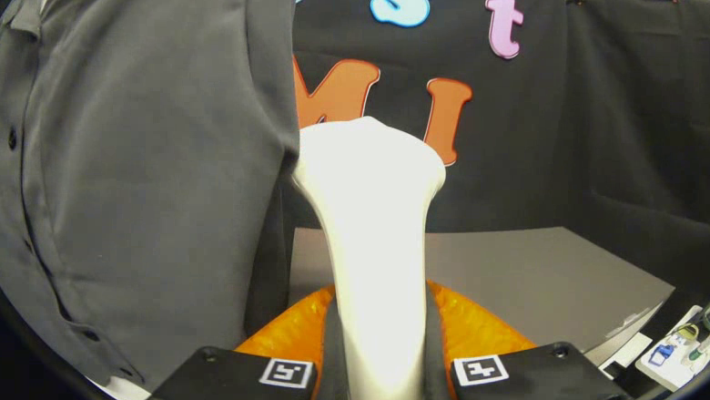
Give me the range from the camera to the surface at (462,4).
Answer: 73.5 centimetres
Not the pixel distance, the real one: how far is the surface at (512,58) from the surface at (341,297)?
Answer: 110.9 centimetres
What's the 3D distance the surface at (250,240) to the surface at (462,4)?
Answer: 103.9 centimetres
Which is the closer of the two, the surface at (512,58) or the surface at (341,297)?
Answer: the surface at (341,297)
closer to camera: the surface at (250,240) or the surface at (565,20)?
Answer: the surface at (250,240)
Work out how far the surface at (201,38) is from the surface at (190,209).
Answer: 10.9 centimetres
